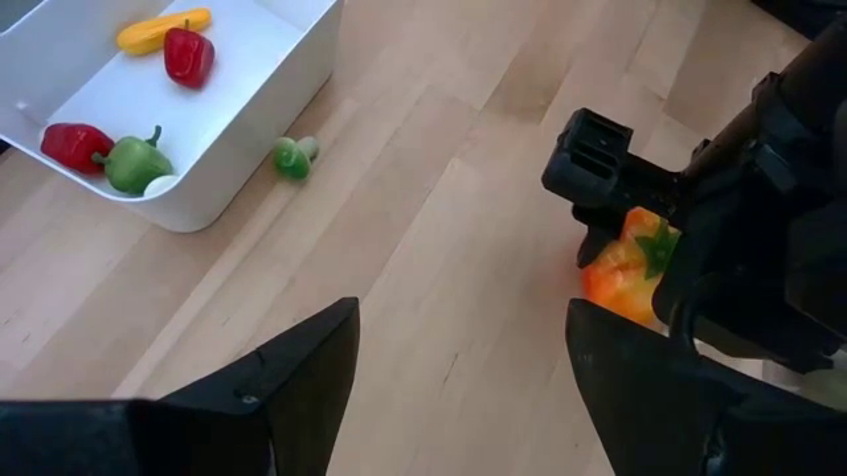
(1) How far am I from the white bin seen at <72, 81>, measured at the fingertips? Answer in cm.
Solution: 32
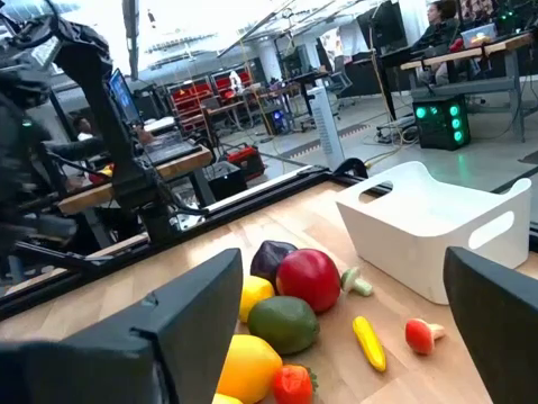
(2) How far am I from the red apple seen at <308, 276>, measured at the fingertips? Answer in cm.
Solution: 27
